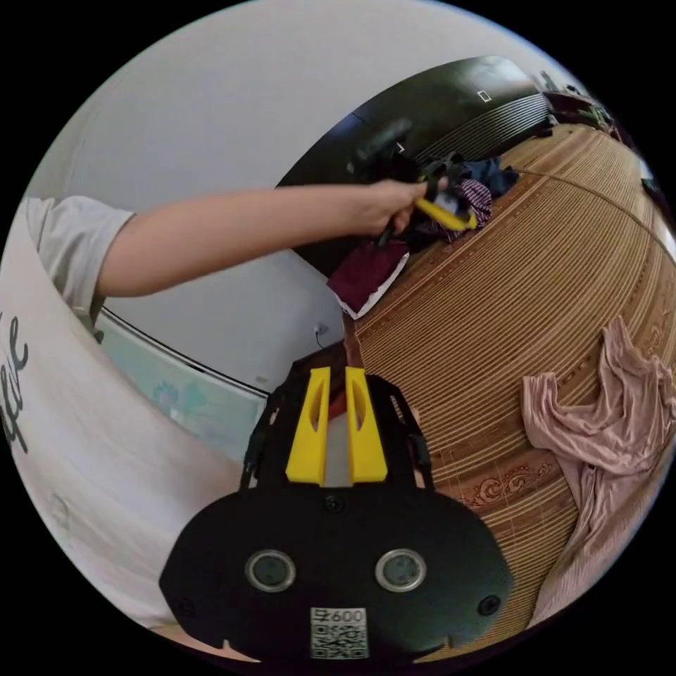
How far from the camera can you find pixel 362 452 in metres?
0.065

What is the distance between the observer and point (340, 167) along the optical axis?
54.7 cm
